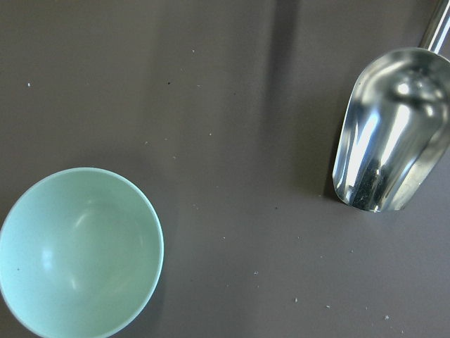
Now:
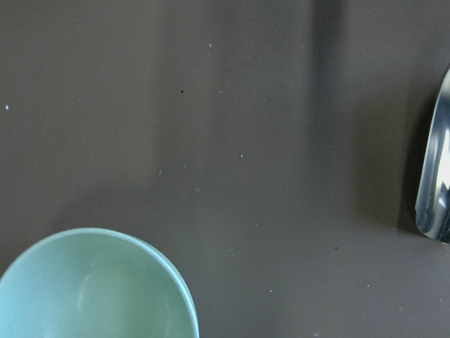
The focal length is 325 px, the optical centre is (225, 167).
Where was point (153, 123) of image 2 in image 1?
[145, 105]
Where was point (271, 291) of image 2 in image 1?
[224, 238]
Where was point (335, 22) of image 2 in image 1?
[287, 42]
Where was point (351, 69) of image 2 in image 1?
[297, 77]
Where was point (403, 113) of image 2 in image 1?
[332, 111]
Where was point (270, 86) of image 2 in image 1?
[236, 84]
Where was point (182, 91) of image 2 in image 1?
[169, 83]
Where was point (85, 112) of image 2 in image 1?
[92, 92]
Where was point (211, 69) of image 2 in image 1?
[193, 68]
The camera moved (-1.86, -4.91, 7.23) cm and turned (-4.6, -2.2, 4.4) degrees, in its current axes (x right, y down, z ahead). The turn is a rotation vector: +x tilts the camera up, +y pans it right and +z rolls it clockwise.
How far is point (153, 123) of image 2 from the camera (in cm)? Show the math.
Match in image 1: (145, 105)
Lens distortion: small
With the camera's turn undone = (145, 105) rotated by (4.6, 2.2, -4.4) degrees = (151, 84)
Parallax in y = 84 - 123 = -39 px
Pixels from centre = 84 - 167 = -83 px
Depth = (focal length · move down - pixels from centre · move ahead) / parallax = (325 · (-4.91) - (-83) · 7.23) / (-39) = (-1595.75 - (-600.09)) / (-39) = -995.66 / (-39) = 25.5 cm
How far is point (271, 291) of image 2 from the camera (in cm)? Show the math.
Match in image 1: (224, 238)
Lens distortion: small
With the camera's turn undone = (224, 238) rotated by (4.6, 2.2, -4.4) degrees = (241, 211)
Parallax in y = 211 - 291 = -80 px
Pixels from centre = 211 - 167 = 44 px
Depth = (focal length · move down - pixels from centre · move ahead) / parallax = (325 · (-4.91) - 44 · 7.23) / (-80) = (-1595.75 - 318.12) / (-80) = -1913.87 / (-80) = 23.9 cm
